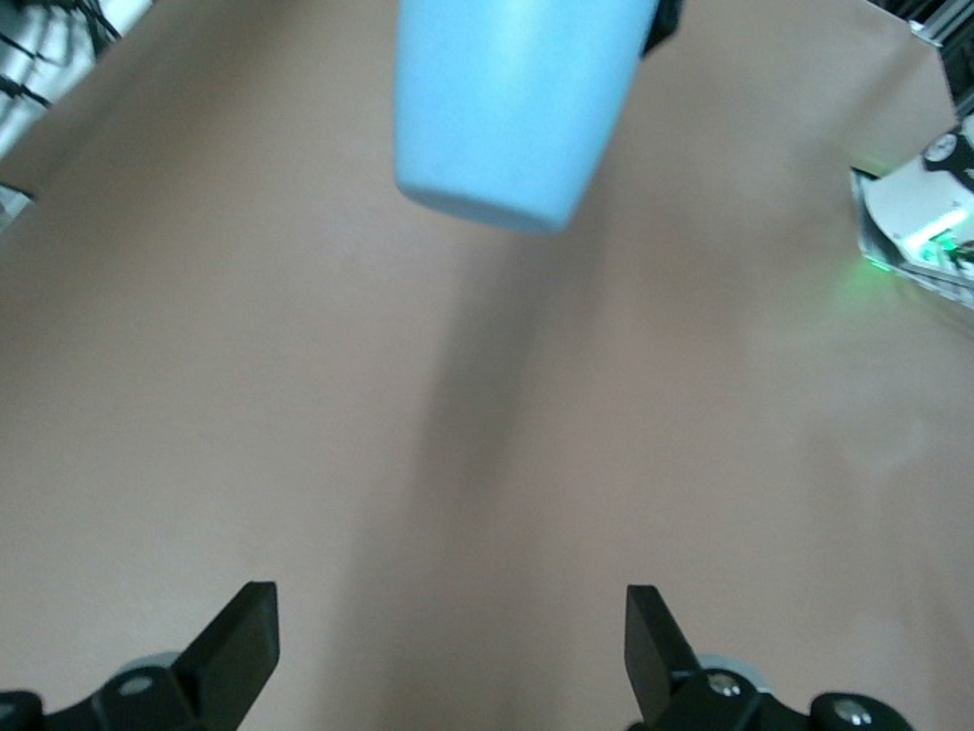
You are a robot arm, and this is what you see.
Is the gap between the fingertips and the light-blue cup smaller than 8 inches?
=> yes
